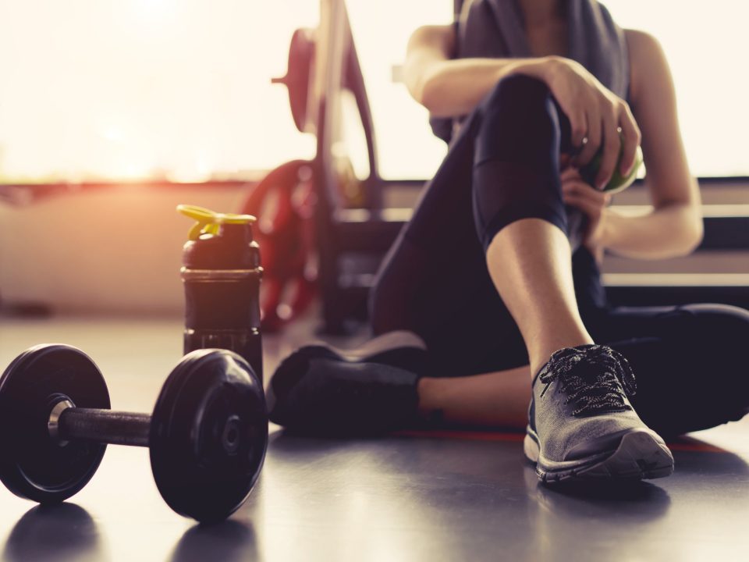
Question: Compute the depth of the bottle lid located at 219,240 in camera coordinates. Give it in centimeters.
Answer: around 130cm

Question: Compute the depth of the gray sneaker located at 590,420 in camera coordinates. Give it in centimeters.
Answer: around 115cm

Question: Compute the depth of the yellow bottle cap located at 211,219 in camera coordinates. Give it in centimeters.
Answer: around 128cm

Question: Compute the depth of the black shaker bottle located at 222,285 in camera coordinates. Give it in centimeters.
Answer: around 131cm

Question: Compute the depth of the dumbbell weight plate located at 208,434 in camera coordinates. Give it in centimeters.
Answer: around 104cm

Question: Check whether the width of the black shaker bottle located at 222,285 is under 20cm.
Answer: yep

